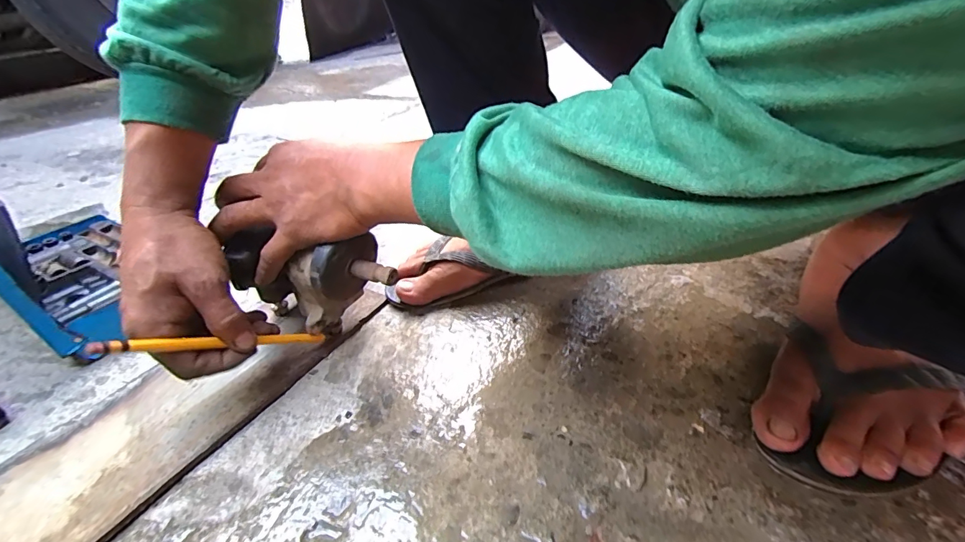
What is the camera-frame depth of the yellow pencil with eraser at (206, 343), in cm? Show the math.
Edge pixels: (84, 348), (325, 339)
Actual span parallel to the image plane ≈ 18.3 cm
Span in the image = sqrt((325 - 84)^2 + (348 - 339)^2) = 241 px
Focal length ≈ 450 px
Distance = focal length * actual span / span in the image = 450 * 18.3 / 241 = 34.2 cm
